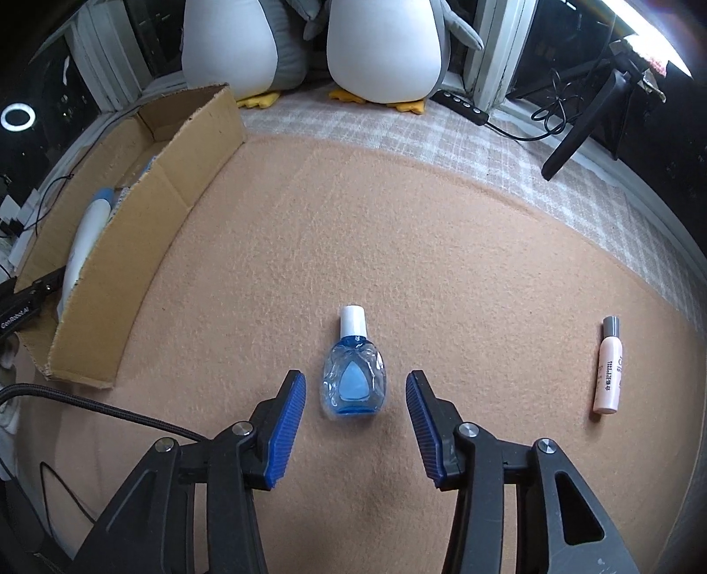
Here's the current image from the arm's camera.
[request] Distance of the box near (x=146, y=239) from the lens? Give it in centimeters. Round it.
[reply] 14 centimeters
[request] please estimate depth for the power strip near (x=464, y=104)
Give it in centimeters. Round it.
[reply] 23 centimeters
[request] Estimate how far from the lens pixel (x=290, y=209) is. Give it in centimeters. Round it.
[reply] 18 centimeters
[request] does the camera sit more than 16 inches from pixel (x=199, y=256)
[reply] no
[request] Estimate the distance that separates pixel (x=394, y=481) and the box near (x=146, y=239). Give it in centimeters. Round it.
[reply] 21 centimeters
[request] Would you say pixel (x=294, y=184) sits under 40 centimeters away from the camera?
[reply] yes
